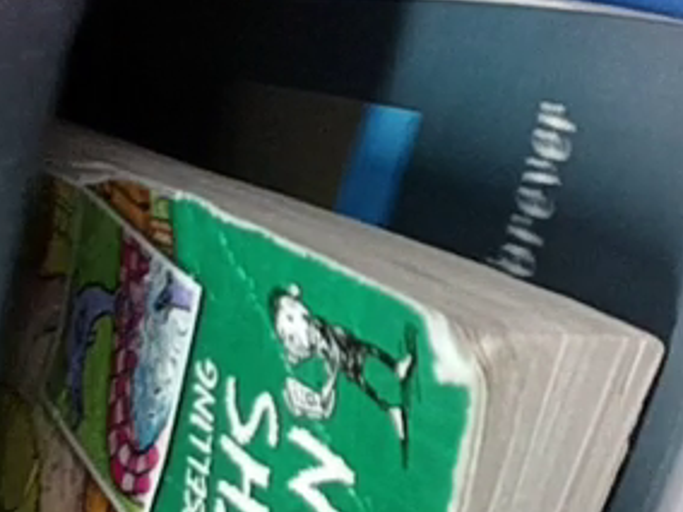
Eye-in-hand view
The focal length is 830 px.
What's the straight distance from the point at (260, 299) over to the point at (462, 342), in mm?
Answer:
25 millimetres
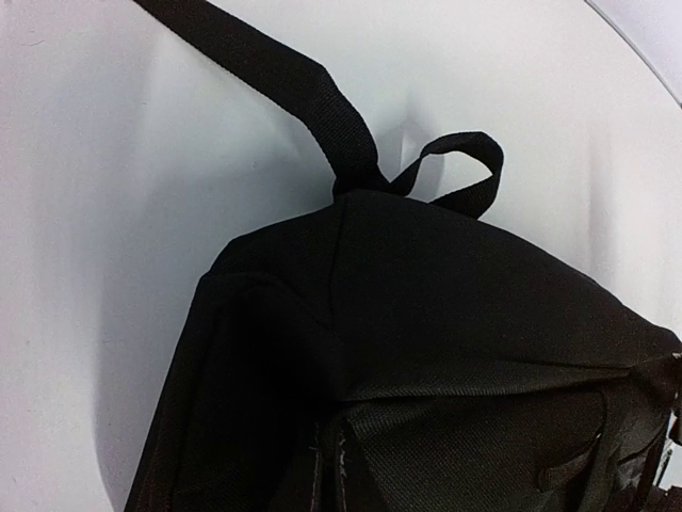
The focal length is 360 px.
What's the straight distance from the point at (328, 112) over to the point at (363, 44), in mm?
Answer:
59 millimetres
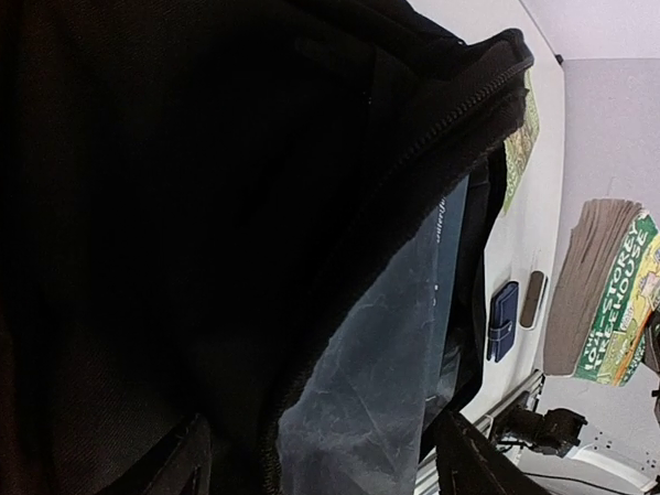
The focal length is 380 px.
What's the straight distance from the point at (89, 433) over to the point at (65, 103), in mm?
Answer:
102 millimetres
